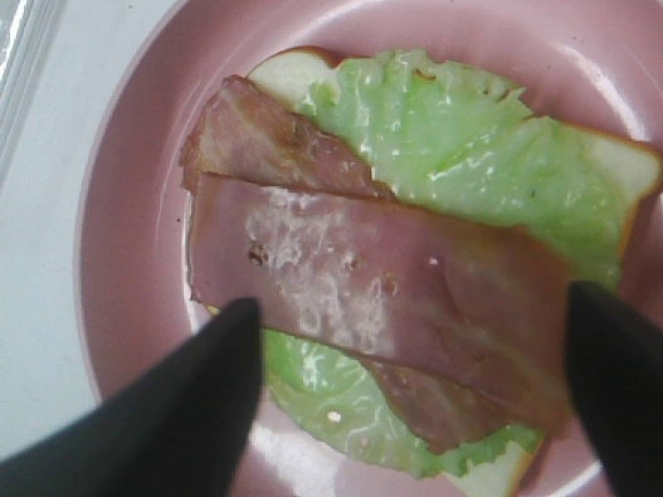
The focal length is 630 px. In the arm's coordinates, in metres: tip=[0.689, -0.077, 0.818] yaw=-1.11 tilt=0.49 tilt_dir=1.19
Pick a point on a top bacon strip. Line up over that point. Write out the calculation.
Top bacon strip: pixel (379, 284)
Where the gripper would land: (460, 289)
Error right in the image ≈ -0.024 m
Error up in the image ≈ -0.001 m
Image right, in the arm's axes = (cos(yaw), sin(yaw)) = (cos(-1.11), sin(-1.11)) = (0.445, -0.896)
Image up, in the arm's axes = (-sin(yaw), cos(yaw)) = (0.896, 0.445)
Move = error right × image right + error up × image up = -0.024 × (0.445, -0.896) + (-0.001) × (0.896, 0.445) = (-0.012, 0.021) m
New position = tip + move = (0.689, -0.077) + (-0.012, 0.021) = (0.677, -0.056) m
Distance to move = √((-0.012)² + 0.021²) = 0.024 m
Lined up before the move (within 0.02 m)? 0.024 ≥ 0.02, so no
